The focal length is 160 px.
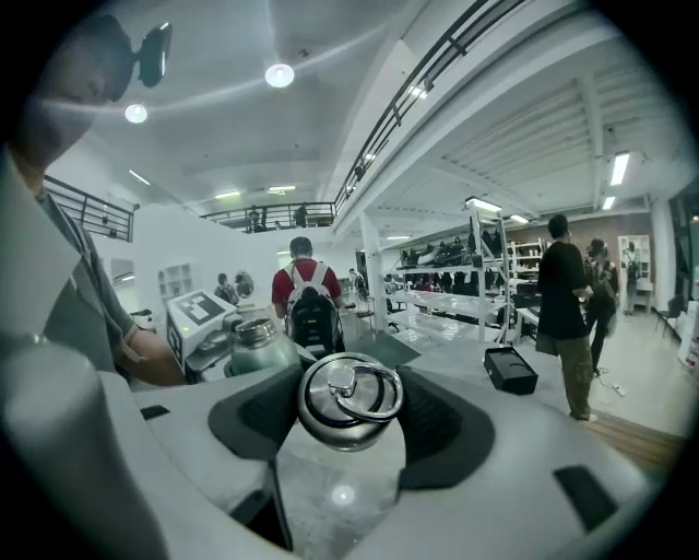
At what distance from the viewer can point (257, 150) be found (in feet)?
12.892

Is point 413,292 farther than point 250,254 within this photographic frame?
No

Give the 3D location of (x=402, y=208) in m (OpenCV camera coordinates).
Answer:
(1.265, -1.868, 3.647)

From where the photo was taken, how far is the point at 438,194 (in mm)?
2834

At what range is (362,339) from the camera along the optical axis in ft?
9.841

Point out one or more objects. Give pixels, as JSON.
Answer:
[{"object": "cup", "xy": [258, 346]}, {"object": "lid", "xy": [341, 399]}]

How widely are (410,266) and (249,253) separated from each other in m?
3.339

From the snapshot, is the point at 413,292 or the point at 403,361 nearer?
the point at 403,361

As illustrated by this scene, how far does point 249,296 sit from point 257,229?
2763mm

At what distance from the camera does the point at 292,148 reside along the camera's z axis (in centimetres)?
425.7

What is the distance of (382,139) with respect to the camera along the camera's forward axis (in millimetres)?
2150

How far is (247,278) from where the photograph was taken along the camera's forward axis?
327.5cm

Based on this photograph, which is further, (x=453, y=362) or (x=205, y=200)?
(x=205, y=200)

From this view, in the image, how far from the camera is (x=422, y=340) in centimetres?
267.3

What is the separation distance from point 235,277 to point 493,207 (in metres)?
5.506

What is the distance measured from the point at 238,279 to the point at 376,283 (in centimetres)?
290.7

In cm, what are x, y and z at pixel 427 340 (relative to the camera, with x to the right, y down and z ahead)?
(136.2, 95.1, 266.2)

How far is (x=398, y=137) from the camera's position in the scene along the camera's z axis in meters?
1.460
